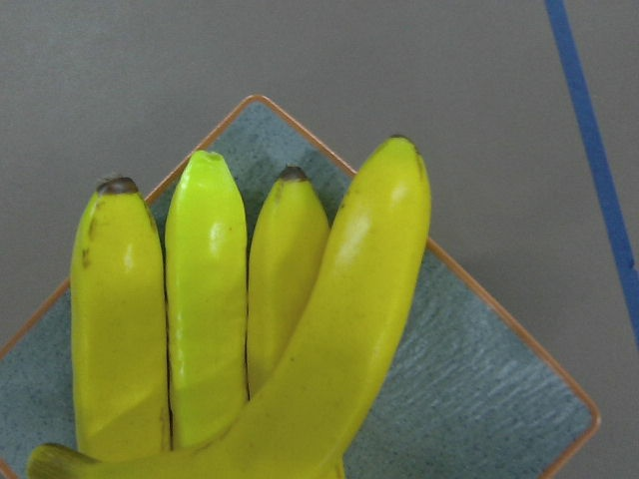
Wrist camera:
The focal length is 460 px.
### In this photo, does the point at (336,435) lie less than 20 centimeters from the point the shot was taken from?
yes

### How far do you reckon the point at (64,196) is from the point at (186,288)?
14.8 centimeters

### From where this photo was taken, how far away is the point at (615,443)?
24.4 centimeters

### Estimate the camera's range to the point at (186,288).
19.2 centimeters

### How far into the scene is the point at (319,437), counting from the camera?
15.7 centimeters

